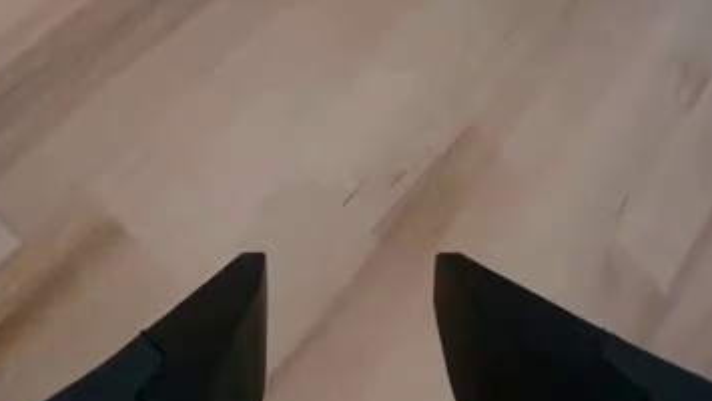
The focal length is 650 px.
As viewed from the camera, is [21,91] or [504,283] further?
[21,91]

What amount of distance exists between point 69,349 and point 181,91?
0.096m

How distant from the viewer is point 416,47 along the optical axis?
0.282m

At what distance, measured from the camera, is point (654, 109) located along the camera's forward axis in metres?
0.350

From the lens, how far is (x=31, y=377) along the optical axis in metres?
0.197

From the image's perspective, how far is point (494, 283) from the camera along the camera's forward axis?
0.310 feet

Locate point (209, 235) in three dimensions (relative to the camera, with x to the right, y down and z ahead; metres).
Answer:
(-0.053, 0.012, 0.230)

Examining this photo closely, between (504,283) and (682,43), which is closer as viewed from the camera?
(504,283)

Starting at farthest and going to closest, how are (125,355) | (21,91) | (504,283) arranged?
1. (21,91)
2. (504,283)
3. (125,355)

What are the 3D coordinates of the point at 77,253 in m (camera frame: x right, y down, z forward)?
(-0.092, 0.018, 0.208)

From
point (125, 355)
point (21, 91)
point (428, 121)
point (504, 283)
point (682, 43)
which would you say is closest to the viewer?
point (125, 355)

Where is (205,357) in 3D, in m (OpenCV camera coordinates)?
(-0.016, 0.016, 0.068)

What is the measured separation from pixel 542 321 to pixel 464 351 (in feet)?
0.057

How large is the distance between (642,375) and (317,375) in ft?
0.609

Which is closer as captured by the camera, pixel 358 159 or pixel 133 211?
pixel 133 211

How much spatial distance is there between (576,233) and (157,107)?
20.0cm

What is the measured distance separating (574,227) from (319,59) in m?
0.145

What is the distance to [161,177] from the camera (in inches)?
8.80

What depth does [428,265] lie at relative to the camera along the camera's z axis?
27.2 centimetres

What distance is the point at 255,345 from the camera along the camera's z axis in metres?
0.097

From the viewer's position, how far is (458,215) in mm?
282

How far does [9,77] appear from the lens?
0.203 meters
